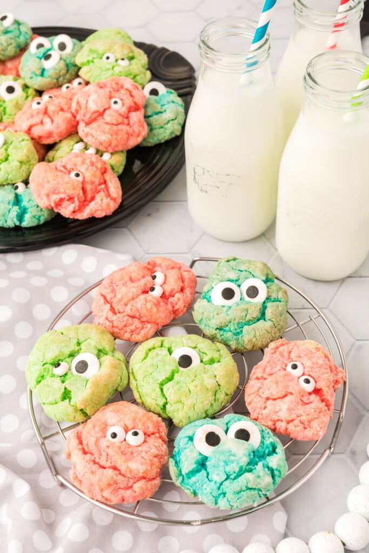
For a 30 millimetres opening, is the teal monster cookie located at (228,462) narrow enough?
No.
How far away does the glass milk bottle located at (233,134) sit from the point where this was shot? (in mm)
About 655 millimetres.
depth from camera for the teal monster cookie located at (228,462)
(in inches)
About 21.7 inches.
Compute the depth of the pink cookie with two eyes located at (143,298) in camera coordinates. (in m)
About 0.636 metres.
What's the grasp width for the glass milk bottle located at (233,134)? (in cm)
About 7.0 centimetres.
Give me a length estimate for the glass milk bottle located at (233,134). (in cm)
About 16.0 centimetres.
